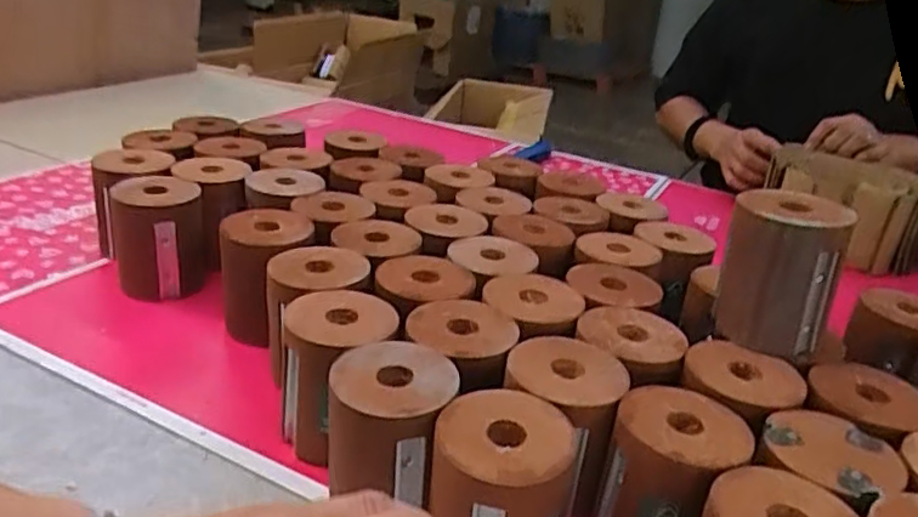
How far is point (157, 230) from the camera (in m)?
0.670
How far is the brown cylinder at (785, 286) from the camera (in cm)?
53.3
